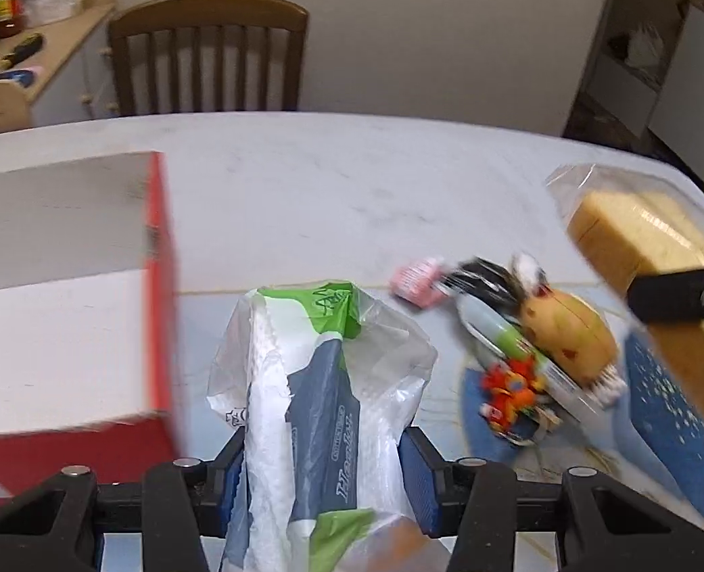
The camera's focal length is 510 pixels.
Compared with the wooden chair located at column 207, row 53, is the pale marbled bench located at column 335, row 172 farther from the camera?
No

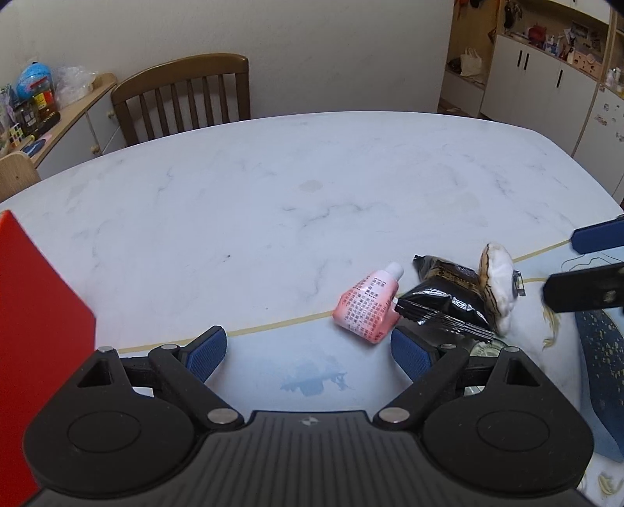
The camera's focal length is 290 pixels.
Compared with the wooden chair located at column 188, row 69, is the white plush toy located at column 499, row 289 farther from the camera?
No

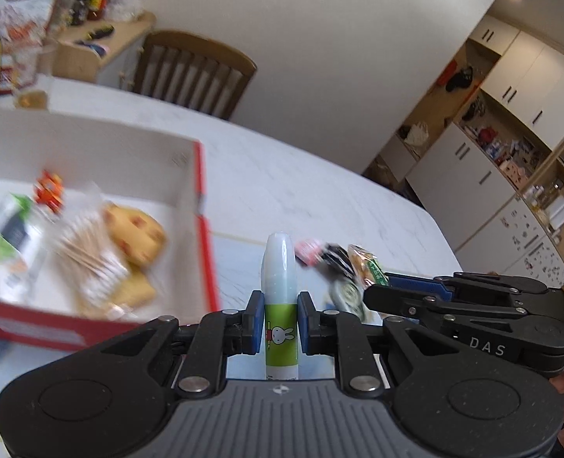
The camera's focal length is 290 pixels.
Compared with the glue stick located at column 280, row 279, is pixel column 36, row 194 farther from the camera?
Yes

